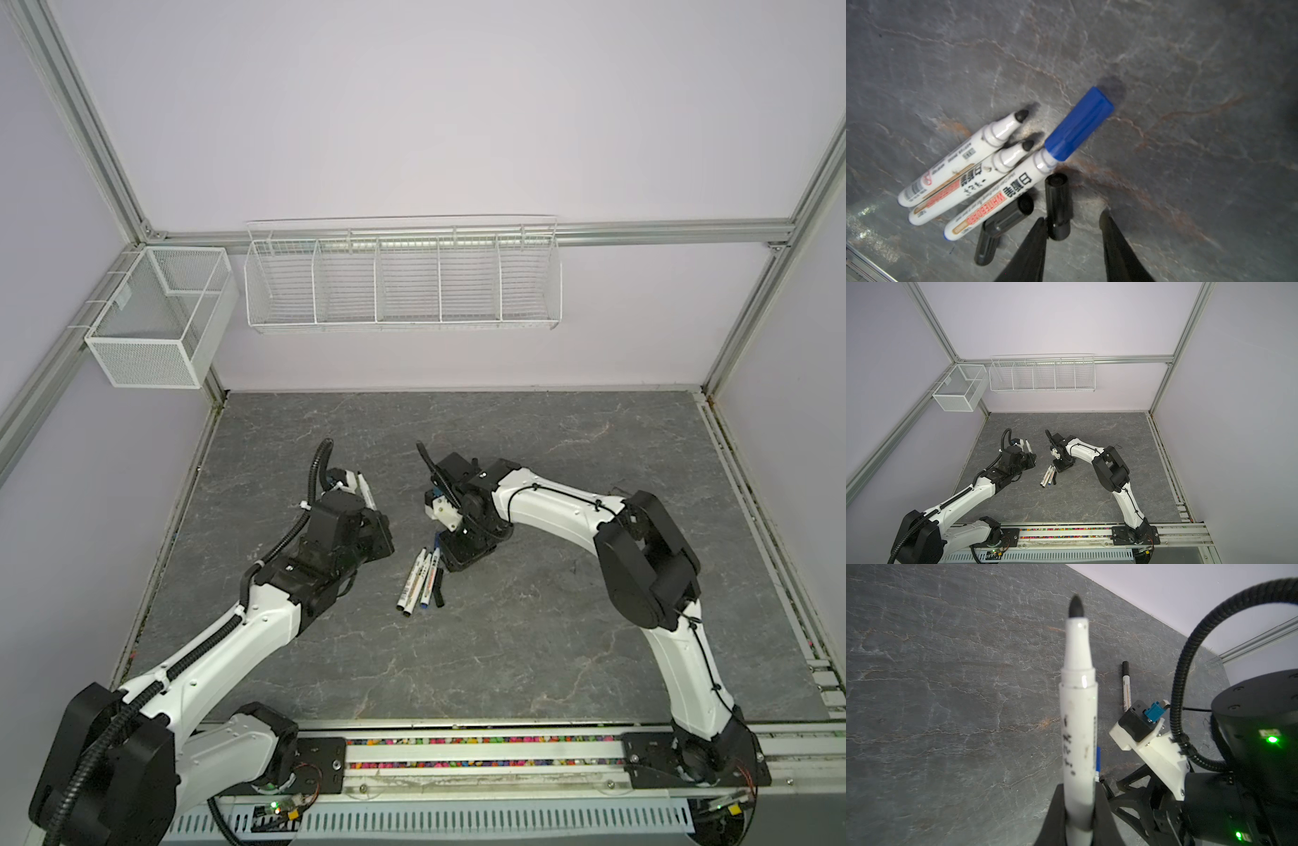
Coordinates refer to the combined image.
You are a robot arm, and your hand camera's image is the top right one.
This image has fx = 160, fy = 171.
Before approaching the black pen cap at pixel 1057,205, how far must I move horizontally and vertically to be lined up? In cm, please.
left: 0.8 and up: 1.8
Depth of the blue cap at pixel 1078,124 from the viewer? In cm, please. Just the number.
6.8
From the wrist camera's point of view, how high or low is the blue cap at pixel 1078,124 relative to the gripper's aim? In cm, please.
up: 6.1
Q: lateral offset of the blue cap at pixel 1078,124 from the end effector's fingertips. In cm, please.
right: 0.3
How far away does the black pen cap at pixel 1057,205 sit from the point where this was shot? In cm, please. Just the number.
8.5
